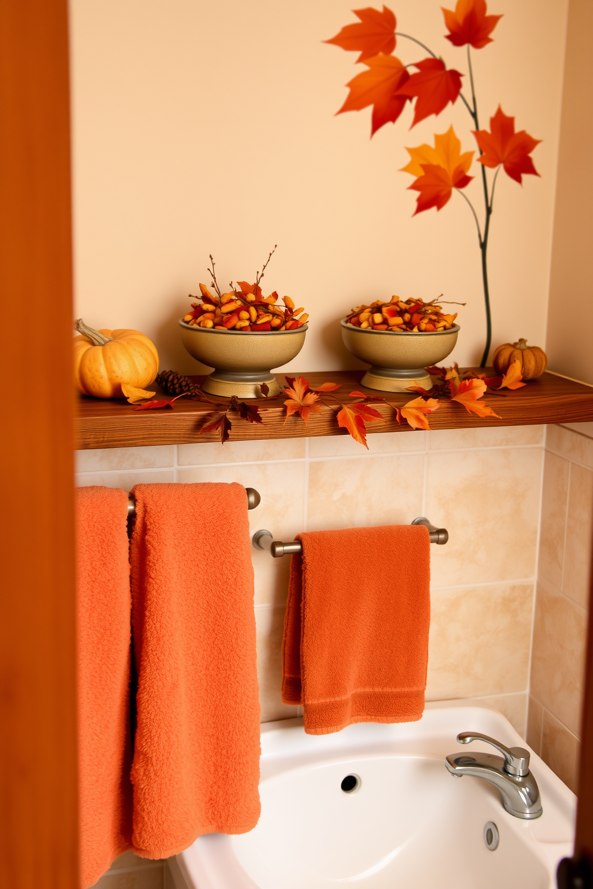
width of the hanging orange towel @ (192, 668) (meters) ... 0.16
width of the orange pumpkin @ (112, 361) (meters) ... 0.11
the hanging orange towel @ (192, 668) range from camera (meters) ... 1.59
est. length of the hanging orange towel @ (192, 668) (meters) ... 0.48
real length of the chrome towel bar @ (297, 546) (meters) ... 0.29
